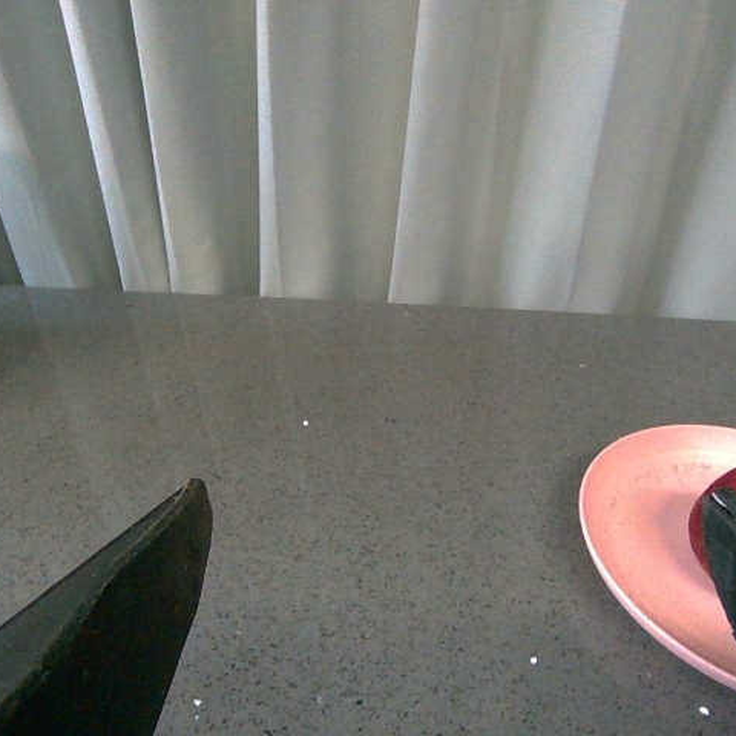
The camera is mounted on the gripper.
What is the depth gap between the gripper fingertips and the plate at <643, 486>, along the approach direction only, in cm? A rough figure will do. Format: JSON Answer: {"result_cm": 27}
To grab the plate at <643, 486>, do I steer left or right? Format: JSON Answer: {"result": "right"}
